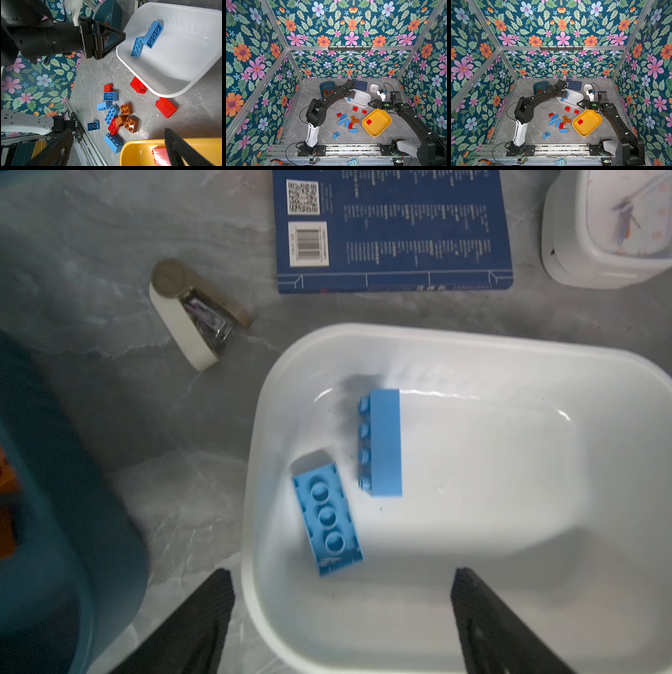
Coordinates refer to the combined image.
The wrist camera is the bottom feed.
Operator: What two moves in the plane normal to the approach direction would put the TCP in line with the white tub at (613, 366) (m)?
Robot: Right by 0.162 m, then up by 0.041 m.
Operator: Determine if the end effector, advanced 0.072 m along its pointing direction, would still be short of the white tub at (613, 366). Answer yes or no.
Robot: Yes.
